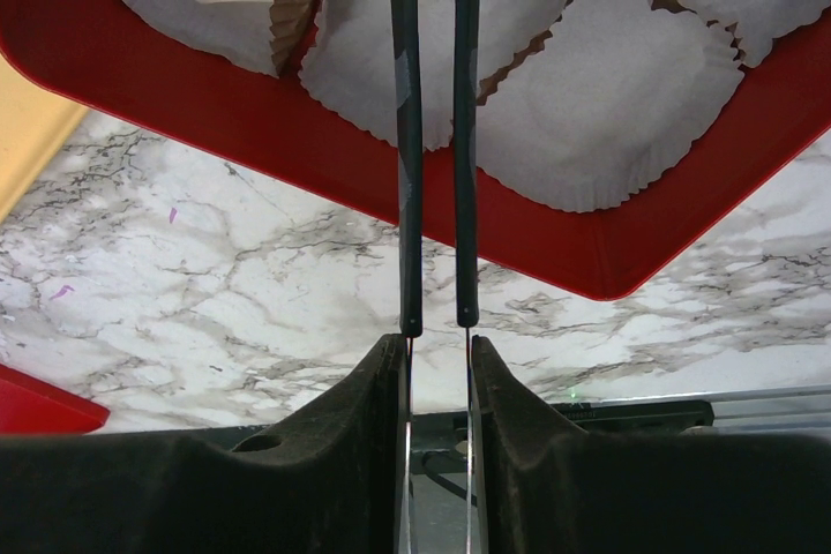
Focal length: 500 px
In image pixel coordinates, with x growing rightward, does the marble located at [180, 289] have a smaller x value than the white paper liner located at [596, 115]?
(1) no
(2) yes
(2)
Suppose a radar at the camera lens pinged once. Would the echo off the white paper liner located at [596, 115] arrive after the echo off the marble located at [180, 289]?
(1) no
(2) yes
(1)
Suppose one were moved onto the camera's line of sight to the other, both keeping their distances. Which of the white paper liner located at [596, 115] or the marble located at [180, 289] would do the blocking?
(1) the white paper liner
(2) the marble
(1)
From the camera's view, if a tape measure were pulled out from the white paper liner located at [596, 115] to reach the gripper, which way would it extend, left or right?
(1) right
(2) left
(2)
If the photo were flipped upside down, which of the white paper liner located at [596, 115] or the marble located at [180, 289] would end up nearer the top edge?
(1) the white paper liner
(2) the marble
(2)
